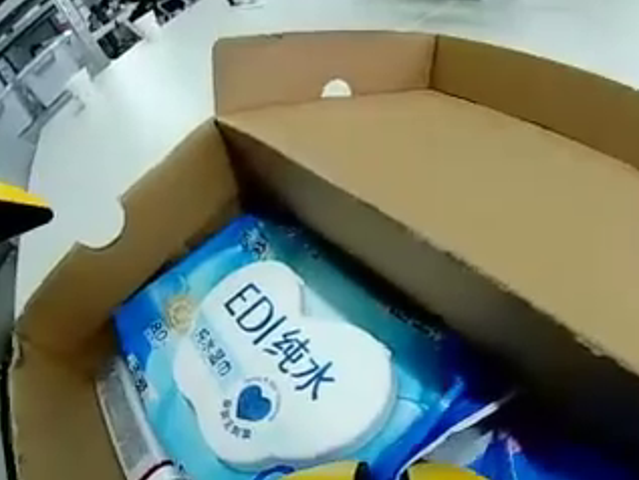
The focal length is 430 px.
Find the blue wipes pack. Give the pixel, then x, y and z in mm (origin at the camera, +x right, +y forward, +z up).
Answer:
[263, 370], at (-22, 155, -48)

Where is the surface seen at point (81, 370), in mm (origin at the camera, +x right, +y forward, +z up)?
(-136, 204, -68)

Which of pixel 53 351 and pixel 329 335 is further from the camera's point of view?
pixel 53 351

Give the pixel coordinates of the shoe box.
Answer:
[541, 232]

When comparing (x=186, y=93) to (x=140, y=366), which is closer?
(x=140, y=366)

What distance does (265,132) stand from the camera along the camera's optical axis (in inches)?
6.76

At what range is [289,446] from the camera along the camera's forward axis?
12.7 centimetres

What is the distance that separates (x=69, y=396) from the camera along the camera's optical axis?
180 mm

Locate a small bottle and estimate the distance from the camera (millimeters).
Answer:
(144,464), 160 millimeters

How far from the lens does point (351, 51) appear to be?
0.229 meters

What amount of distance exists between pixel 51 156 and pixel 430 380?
0.909 meters

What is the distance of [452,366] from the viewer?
0.402 ft

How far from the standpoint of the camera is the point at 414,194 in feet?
0.395

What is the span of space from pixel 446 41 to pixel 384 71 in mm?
48

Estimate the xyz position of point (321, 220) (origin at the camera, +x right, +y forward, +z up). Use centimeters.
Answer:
(0.1, 16.3, 0.7)

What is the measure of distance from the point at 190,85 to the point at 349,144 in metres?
0.487

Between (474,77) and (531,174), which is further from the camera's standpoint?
(474,77)

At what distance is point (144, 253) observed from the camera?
0.670 feet

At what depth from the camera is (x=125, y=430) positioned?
17.6 centimetres

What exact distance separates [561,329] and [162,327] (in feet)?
0.597
